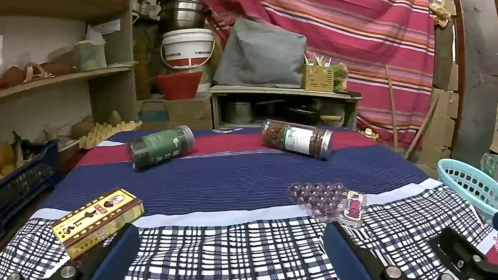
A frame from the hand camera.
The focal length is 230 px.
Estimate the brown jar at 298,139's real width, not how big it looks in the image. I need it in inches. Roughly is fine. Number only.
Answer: 2
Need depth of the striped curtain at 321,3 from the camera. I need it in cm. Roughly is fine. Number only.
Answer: 111
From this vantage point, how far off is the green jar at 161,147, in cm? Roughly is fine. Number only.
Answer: 40
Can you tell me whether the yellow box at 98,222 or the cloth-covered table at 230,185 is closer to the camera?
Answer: yellow box
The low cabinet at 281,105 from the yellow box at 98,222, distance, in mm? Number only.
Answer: 1123
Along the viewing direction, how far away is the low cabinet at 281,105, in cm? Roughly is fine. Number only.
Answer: 119
